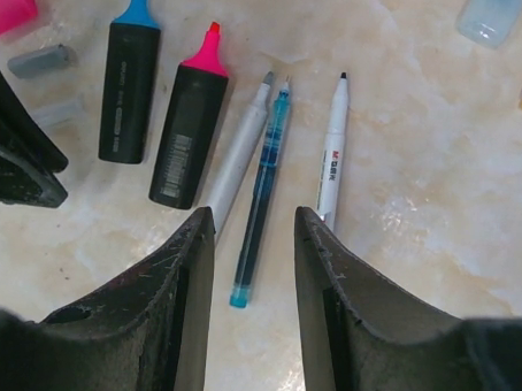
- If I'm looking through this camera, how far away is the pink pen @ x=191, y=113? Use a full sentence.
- From the lens, the pink pen @ x=191, y=113 is about 25.8cm away.
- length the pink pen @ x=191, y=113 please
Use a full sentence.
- At its longest, the pink pen @ x=191, y=113 measures roughly 9.9cm.
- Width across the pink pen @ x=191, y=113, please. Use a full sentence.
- Edge to edge, the pink pen @ x=191, y=113 spans 2.7cm.
